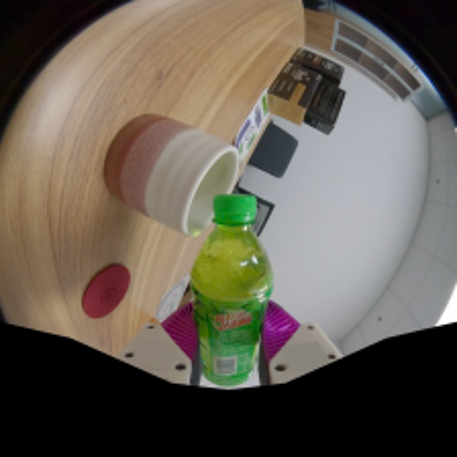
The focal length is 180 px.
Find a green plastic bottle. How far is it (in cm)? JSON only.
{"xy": [231, 286], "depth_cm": 9.1}
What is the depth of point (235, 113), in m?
0.250
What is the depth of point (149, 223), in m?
0.208
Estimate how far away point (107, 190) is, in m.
0.119
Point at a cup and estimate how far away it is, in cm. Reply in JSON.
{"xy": [172, 170], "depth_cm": 9.1}
